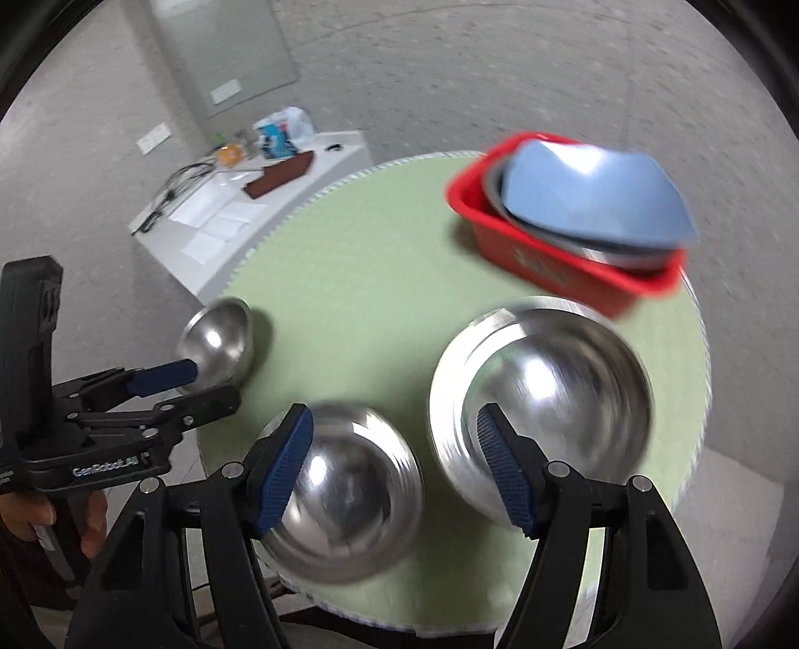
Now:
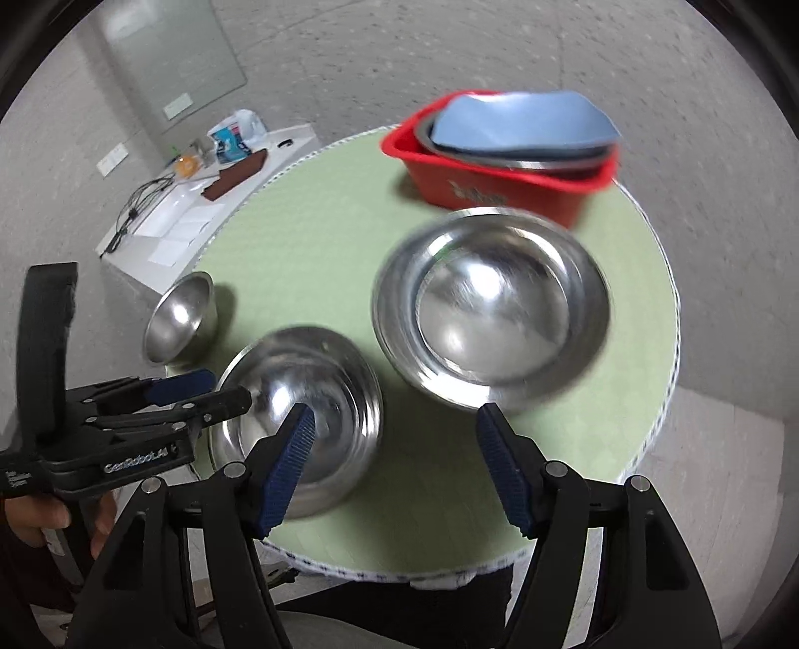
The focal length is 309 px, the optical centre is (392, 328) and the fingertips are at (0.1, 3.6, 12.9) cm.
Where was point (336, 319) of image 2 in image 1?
[380, 378]
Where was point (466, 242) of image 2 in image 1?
[526, 336]
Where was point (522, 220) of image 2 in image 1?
[586, 327]
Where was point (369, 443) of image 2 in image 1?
[403, 524]
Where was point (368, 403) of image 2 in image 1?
[406, 487]
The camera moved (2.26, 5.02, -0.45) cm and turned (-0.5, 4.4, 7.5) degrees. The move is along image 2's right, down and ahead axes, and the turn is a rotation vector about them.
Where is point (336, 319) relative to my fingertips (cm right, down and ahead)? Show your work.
Same point in image 1: (380, 378)
Lens distortion: small
Without the rotation = (380, 378) rotated by (0.5, -4.4, -7.5) degrees = (363, 378)
Shift in y = 378 - 319 = 59 px
Pixels from centre = 378 - 328 = 50 px
Depth = (focal length · move down - pixels from centre · move ahead) / shift = (309 · 5.02 - 50 · (-0.45)) / 59 = (1551.18 - (-22.5)) / 59 = 1573.68 / 59 = 26.7 cm
Right of the camera = (x - centre x) · depth / focal length = (336 - 392) · 26.7 / 309 = -4.8 cm
Down from the camera = (y - centre y) · depth / focal length = (319 - 328) · 26.7 / 309 = -0.8 cm
From the fingertips = (right, down, depth) - fingertips = (-4.8, -0.8, 26.7) - (0.1, 3.6, 12.9) = (-4.9, -4.4, 13.8) cm
Between the fingers? no
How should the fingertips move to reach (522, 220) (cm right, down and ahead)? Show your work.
Same point in image 1: (586, 327)
Lens distortion: too large to triangulate
Depth by eye ≈ 17.3 cm
Right of the camera ≈ 8.1 cm
Down from the camera ≈ -6.8 cm
From the fingertips = (right, down, depth) - fingertips = (8.1, -6.8, 17.3) - (0.1, 3.6, 12.9) = (8.0, -10.4, 4.4) cm
Between the fingers? no
